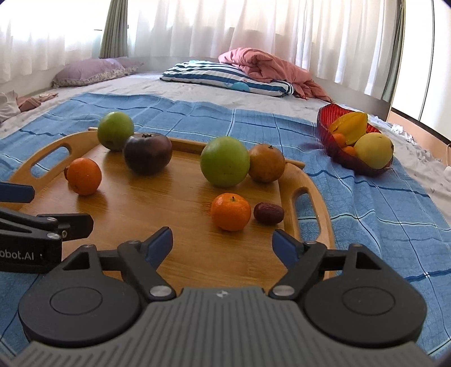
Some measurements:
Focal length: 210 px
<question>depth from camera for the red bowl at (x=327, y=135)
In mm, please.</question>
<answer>396 mm</answer>
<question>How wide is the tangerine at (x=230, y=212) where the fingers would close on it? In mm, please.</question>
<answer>38 mm</answer>
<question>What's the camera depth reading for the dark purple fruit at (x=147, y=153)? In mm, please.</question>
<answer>233 mm</answer>
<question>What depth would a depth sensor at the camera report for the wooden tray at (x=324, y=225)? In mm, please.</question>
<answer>174 mm</answer>
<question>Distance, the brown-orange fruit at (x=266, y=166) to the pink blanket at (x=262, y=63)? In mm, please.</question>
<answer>910 mm</answer>
